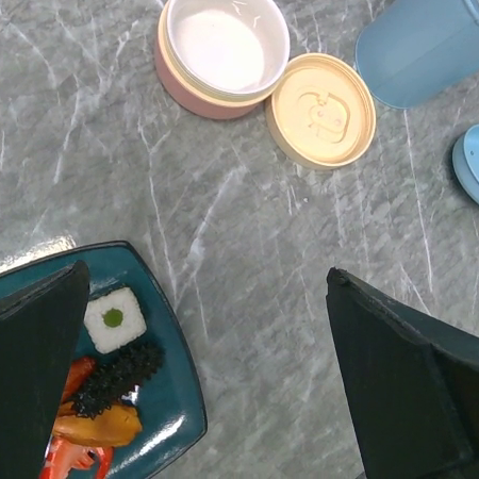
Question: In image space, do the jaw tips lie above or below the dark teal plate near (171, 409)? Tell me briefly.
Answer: The jaw tips appear above the dark teal plate near (171, 409) in the photo.

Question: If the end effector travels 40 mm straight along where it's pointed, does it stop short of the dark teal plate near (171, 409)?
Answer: No

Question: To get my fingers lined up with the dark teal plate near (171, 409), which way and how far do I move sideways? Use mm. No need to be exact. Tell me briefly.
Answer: Close to 35 mm left.

